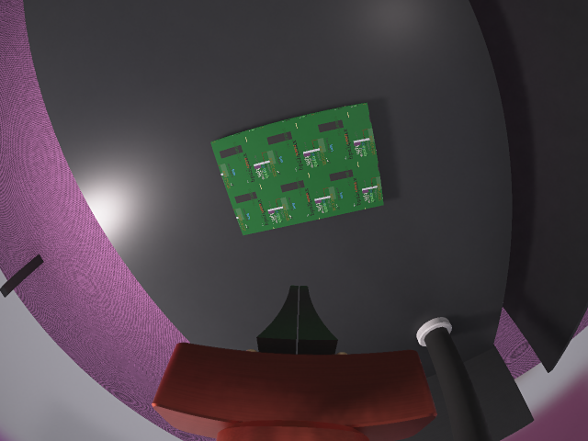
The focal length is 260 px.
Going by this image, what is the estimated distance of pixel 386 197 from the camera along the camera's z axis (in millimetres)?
389

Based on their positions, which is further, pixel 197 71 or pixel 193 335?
pixel 193 335

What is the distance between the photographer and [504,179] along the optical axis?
36.3 centimetres

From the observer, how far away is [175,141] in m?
0.360

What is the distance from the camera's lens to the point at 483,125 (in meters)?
0.327

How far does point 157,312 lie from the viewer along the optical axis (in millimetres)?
1814

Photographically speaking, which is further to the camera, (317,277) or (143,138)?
(317,277)

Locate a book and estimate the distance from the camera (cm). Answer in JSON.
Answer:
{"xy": [300, 168], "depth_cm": 36.0}

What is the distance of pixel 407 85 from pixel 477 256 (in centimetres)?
36.6

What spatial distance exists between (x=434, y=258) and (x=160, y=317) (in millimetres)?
2098

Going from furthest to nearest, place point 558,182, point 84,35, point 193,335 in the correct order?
1. point 193,335
2. point 558,182
3. point 84,35

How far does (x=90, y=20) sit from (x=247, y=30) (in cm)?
31.8

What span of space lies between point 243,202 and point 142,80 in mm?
263

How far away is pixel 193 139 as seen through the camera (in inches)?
14.11

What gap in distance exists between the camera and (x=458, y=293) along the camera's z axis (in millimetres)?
476

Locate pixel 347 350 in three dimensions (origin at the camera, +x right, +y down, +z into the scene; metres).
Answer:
(0.129, 0.312, 0.553)

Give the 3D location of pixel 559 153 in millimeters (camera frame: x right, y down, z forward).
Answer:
(527, -132, 302)

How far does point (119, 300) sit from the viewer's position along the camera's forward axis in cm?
179.8
